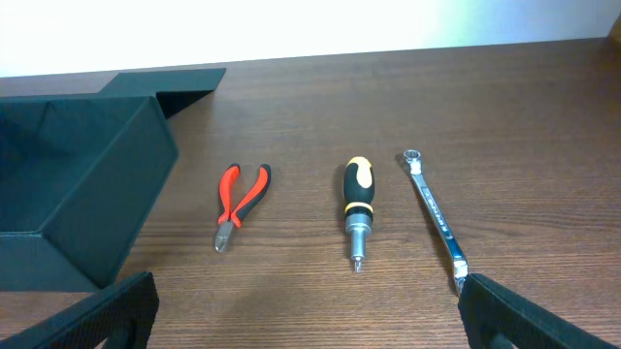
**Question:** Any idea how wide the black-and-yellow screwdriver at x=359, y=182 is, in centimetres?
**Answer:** 2.3 cm

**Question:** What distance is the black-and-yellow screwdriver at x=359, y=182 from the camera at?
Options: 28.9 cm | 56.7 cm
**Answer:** 28.9 cm

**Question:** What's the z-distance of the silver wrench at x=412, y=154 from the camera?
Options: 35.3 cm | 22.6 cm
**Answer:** 35.3 cm

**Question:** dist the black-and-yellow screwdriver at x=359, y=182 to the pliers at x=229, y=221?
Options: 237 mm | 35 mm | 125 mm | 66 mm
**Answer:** 125 mm

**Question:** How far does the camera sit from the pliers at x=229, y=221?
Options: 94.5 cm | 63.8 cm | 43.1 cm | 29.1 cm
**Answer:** 29.1 cm

